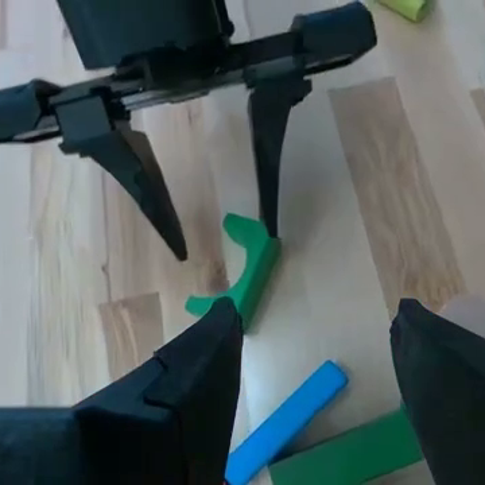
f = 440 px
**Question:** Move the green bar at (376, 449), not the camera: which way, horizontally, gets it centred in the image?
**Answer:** Left.

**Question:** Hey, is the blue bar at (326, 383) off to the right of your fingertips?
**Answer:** Yep.

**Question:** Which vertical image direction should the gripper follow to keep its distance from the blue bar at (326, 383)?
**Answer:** Up.

